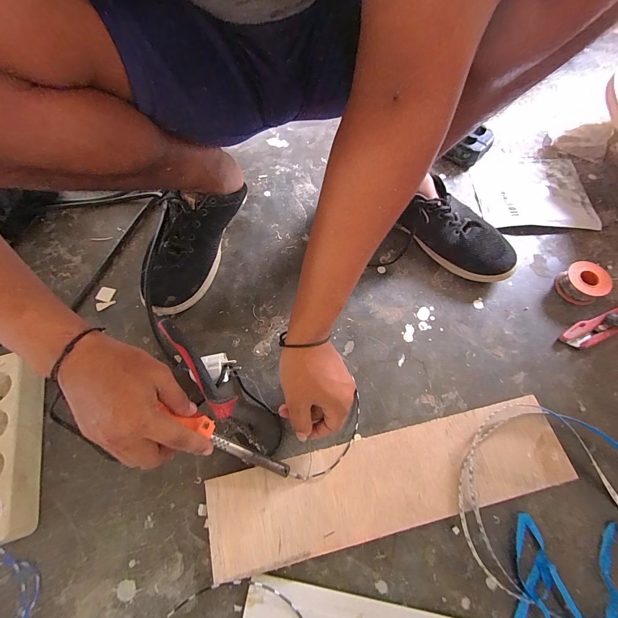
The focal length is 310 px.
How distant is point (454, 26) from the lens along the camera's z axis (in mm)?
186

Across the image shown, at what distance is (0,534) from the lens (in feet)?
1.003

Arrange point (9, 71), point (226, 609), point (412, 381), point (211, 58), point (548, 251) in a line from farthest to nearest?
1. point (548, 251)
2. point (412, 381)
3. point (226, 609)
4. point (211, 58)
5. point (9, 71)

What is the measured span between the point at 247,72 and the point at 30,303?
11.42 inches

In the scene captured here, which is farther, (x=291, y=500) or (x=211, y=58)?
(x=291, y=500)

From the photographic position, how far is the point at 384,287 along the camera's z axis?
18.49 inches

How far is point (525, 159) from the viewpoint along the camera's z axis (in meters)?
0.585

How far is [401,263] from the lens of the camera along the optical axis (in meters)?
0.487

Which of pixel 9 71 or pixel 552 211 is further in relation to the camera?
pixel 552 211

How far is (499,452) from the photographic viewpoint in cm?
35.8

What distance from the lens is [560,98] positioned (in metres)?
0.673

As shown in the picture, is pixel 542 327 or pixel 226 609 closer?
pixel 226 609

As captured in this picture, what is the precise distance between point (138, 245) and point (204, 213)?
5.89 inches

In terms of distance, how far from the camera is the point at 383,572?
32.7 centimetres

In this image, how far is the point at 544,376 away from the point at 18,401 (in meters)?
0.647

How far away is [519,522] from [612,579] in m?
0.094

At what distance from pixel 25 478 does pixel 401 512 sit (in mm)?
410

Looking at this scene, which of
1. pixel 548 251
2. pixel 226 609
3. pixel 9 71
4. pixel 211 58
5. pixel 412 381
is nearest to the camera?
pixel 9 71

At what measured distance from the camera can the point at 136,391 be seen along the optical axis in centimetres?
27.0

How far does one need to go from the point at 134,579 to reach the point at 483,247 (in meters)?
0.585

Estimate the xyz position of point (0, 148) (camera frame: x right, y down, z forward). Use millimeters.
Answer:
(-181, -95, 184)

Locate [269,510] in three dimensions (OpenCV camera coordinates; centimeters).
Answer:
(-4.2, 21.5, 33.4)

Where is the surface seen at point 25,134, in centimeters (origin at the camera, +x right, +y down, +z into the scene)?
(-16.7, -10.2, 18.4)
